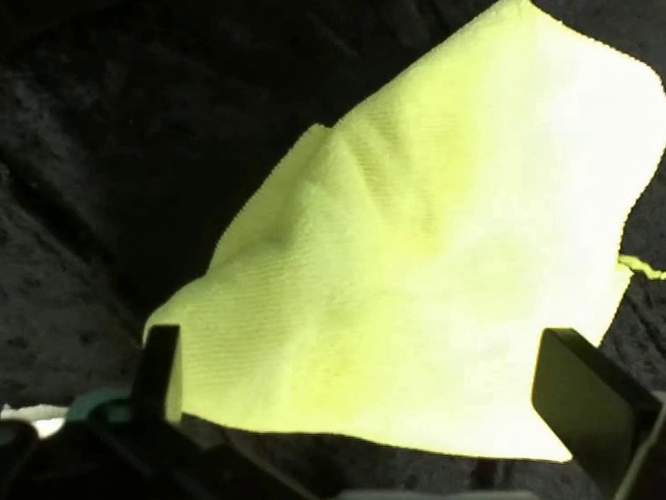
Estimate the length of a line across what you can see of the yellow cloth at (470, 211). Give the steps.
True span ≈ 17.0 cm
Endpoints: (331, 433), (581, 35)
Apparent span = √((581 − 331)² + (433 − 35)²) = 470 px
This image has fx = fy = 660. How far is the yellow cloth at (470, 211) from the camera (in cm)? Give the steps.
Distance = focal length × true span ÷ apparent span = 660 × 17.0 ÷ 470 = 23.9 cm
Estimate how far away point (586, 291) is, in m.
0.26
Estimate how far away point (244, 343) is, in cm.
20.3
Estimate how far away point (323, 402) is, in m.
0.21
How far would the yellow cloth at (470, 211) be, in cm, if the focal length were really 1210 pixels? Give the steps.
Distance = focal length × true span ÷ apparent span = 1210 × 17.0 ÷ 470 = 43.8 cm
